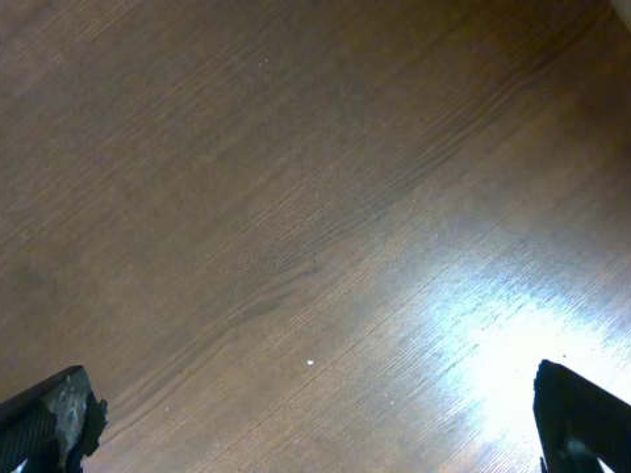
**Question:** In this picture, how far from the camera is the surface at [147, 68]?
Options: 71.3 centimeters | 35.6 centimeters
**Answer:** 35.6 centimeters

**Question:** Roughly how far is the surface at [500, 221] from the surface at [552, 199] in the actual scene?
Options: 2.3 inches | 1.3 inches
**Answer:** 2.3 inches

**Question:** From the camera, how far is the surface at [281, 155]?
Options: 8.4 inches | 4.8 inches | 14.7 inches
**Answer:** 14.7 inches

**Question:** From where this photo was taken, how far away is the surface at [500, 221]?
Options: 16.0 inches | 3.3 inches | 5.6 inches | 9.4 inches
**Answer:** 16.0 inches

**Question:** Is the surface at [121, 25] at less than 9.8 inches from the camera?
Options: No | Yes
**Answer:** No

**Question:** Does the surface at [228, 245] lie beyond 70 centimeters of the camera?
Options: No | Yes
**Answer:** No

